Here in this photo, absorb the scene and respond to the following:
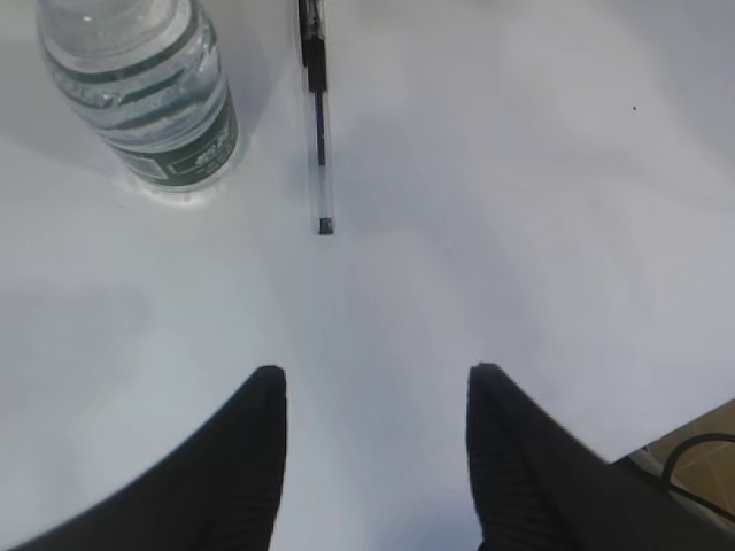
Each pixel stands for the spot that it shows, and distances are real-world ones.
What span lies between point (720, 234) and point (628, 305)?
7.9 cm

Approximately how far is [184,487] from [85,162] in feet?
0.889

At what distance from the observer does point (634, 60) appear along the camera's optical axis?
362mm

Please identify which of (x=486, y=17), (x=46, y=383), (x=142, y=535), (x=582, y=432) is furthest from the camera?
(x=486, y=17)

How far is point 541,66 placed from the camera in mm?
351

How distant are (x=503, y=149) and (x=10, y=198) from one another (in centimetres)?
27.1

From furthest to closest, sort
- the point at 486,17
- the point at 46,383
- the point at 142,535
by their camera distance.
the point at 486,17
the point at 46,383
the point at 142,535

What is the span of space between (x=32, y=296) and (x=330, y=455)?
172mm

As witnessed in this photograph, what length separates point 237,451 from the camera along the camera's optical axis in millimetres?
84

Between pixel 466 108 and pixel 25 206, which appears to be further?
pixel 466 108

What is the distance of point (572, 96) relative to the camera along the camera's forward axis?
1.153 feet

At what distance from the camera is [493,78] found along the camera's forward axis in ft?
1.132

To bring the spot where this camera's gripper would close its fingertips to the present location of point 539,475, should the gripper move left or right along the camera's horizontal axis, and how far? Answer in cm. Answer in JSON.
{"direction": "right", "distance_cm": 2.1}

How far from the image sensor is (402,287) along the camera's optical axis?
319 mm

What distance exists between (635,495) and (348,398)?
0.795 ft

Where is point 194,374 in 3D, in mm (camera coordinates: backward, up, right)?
(-295, -62, -90)

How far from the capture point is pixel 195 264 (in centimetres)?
30.3

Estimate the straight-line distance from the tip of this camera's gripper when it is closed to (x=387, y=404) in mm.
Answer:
195

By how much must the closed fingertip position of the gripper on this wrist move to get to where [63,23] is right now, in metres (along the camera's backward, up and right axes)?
(-0.046, 0.100, -0.091)

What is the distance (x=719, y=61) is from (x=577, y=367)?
0.737 ft

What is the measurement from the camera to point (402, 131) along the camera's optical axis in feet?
1.087

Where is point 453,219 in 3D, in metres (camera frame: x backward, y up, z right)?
(-0.329, 0.021, 0.050)

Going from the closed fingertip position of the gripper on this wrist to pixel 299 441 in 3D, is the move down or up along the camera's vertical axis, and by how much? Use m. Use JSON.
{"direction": "down", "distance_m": 0.066}

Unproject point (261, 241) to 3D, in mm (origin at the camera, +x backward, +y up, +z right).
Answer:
(-310, 8, -59)

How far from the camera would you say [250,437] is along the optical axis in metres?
0.090

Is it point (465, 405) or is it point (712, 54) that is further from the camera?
point (712, 54)
